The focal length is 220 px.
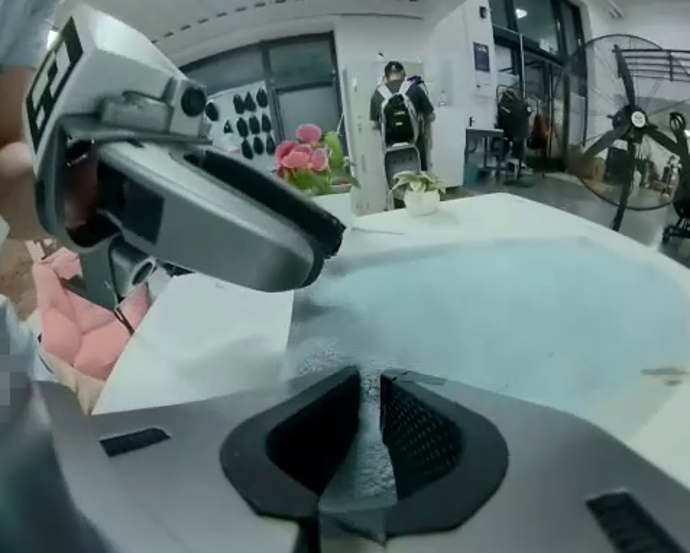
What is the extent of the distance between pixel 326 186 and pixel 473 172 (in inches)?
118.96

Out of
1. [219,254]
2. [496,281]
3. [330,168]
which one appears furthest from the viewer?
[330,168]

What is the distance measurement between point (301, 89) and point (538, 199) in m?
3.282

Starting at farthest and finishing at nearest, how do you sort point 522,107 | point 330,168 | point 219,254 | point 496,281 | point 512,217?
point 522,107, point 512,217, point 330,168, point 496,281, point 219,254

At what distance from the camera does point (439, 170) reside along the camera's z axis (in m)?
2.375

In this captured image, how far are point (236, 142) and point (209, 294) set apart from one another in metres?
3.098

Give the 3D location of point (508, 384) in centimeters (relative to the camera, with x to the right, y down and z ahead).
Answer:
(9.6, 6.7, 10.3)

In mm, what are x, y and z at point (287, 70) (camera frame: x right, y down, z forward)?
(-849, -2706, 2204)

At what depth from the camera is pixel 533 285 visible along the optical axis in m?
0.159

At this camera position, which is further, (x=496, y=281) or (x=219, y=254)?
(x=496, y=281)

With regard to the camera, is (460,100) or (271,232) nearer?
(271,232)

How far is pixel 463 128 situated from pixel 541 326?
3.041 meters

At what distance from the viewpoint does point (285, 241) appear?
0.073 metres

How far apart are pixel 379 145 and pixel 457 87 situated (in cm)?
156.2

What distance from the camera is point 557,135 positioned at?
103.87 inches

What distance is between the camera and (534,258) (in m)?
0.190

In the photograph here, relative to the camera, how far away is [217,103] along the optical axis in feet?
7.514

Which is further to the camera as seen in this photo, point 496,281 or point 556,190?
point 556,190

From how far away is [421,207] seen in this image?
1.118 feet

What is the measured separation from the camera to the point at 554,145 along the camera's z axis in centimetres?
277.0

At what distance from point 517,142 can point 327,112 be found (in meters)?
3.000

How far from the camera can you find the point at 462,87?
2.140 metres

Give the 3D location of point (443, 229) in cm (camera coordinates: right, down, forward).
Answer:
(14.3, -6.8, 29.5)
